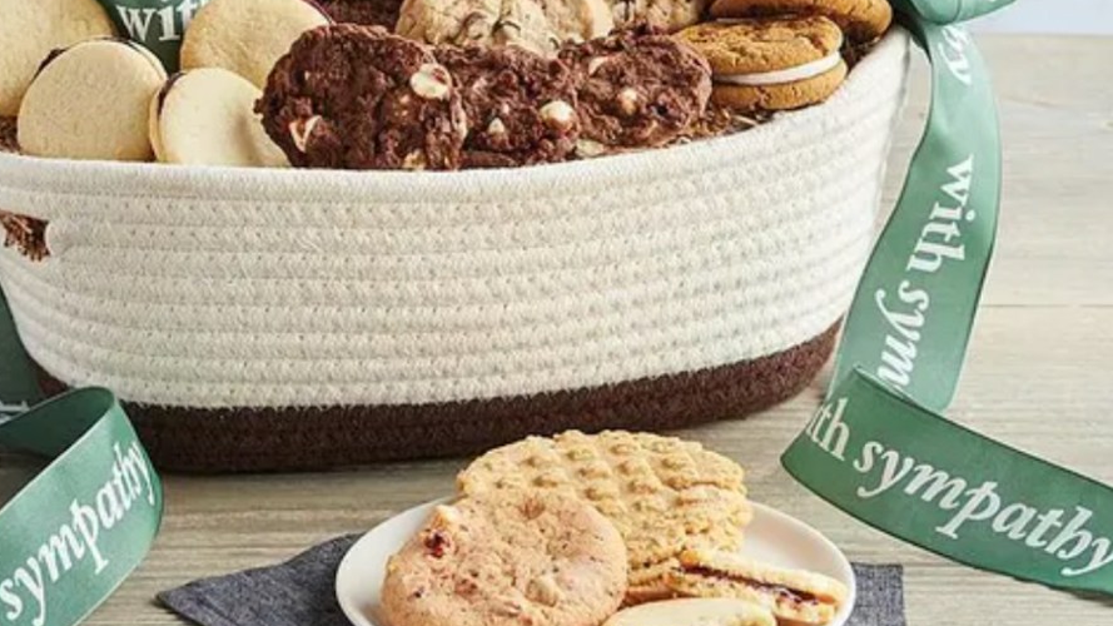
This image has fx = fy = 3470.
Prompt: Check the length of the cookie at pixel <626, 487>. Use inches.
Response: 3.4

